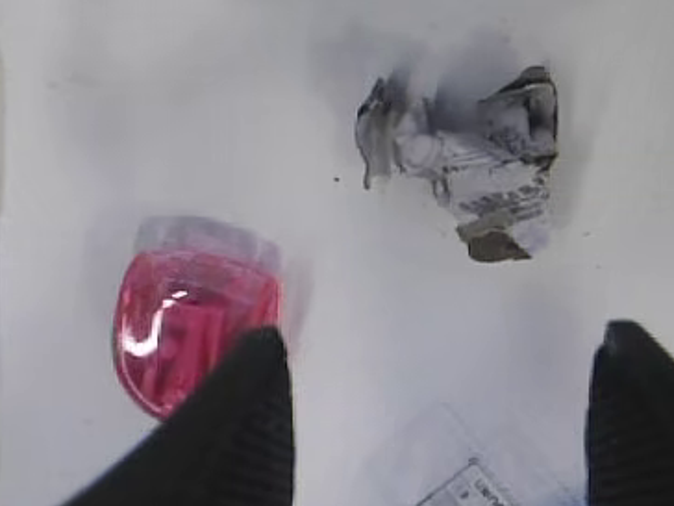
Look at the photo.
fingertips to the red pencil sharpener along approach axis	9 centimeters
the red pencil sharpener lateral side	left
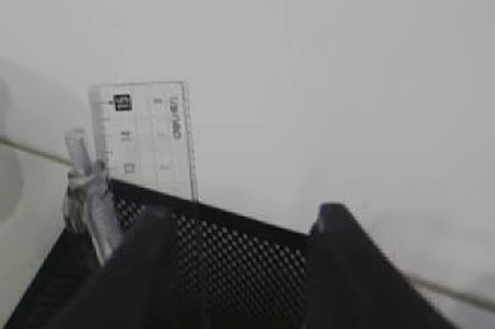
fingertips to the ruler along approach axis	9 centimeters
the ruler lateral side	left
